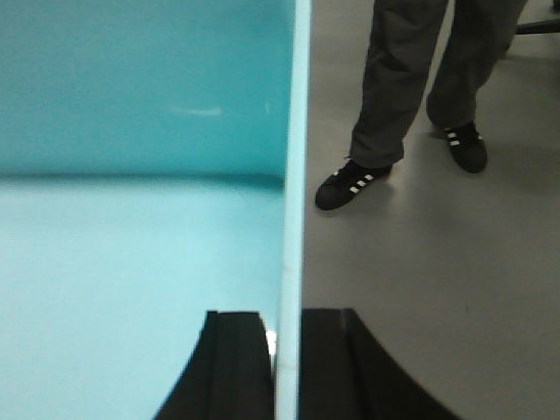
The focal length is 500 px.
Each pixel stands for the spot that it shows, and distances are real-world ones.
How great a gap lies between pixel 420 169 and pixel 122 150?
1402 millimetres

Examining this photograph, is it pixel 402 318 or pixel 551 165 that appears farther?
pixel 551 165

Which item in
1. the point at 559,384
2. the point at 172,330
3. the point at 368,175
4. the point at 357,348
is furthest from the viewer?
the point at 368,175

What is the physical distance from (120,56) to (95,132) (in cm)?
5.3

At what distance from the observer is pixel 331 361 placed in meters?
0.095

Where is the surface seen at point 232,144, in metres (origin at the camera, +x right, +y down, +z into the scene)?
(-0.023, -0.031, 0.243)

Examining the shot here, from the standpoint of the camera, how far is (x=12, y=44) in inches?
7.73

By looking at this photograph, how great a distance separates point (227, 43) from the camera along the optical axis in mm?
181

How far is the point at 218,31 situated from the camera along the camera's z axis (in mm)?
177

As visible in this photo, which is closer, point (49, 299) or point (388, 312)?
point (49, 299)

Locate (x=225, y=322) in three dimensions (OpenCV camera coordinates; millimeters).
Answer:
(-11, 23, 106)

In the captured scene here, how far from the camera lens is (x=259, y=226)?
0.248 meters

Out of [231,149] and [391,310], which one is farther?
[391,310]

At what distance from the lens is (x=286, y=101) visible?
0.218 meters

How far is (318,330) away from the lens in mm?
102

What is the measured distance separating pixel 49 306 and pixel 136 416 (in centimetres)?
6.2

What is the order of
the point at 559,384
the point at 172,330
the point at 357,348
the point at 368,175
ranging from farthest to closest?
the point at 368,175 → the point at 559,384 → the point at 172,330 → the point at 357,348

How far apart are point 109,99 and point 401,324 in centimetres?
113.0

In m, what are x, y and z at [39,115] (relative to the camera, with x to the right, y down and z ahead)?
(-0.109, -0.043, 0.233)

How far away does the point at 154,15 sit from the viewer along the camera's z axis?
0.180 meters

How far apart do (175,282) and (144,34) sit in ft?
0.336

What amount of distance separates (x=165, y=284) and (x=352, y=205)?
4.203 feet

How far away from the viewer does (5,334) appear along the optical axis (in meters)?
0.222
